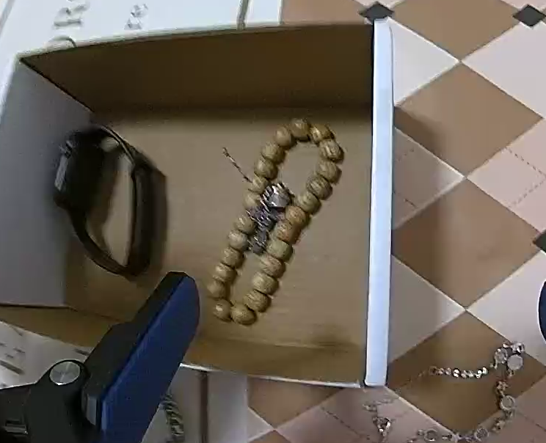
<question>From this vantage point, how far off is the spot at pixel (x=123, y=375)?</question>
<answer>81 mm</answer>
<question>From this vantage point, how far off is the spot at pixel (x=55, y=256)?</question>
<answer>230 mm</answer>
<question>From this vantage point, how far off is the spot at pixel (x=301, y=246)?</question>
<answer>205 mm</answer>
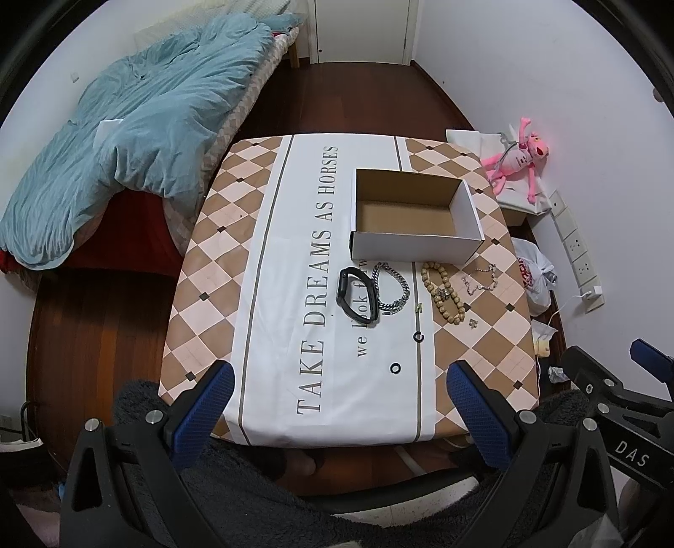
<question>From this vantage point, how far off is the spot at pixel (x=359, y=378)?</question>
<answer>308 mm</answer>
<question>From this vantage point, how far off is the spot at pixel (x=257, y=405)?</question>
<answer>293 mm</answer>
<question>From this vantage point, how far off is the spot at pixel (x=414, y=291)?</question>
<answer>354 mm</answer>
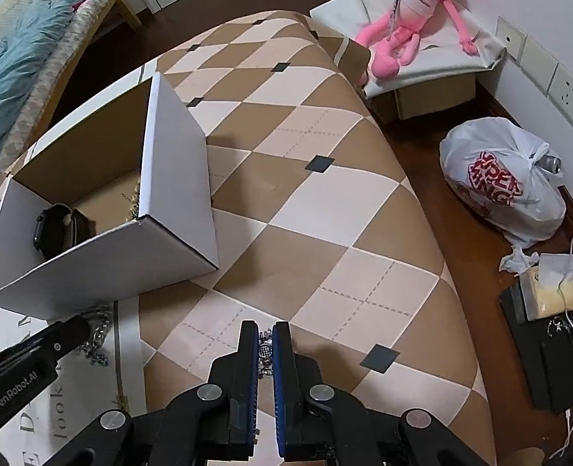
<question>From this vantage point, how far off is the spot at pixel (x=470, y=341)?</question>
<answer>132 mm</answer>
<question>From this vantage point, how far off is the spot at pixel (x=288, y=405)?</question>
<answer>74 mm</answer>
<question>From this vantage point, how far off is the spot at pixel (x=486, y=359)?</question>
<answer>467 mm</answer>
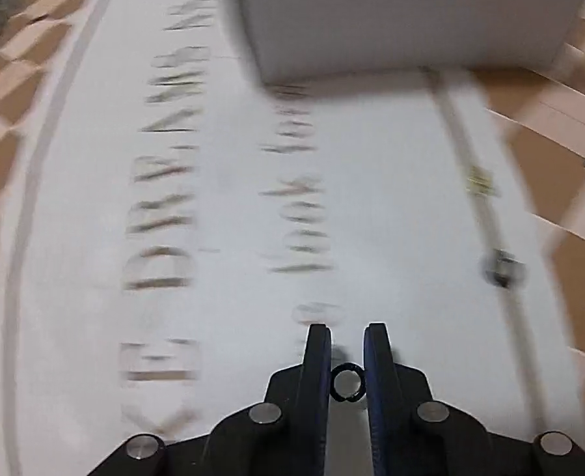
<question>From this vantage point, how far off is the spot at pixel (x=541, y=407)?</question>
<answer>119 mm</answer>
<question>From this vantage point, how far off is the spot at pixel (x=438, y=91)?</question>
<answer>184 mm</answer>
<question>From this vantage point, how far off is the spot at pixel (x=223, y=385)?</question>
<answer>140 mm</answer>
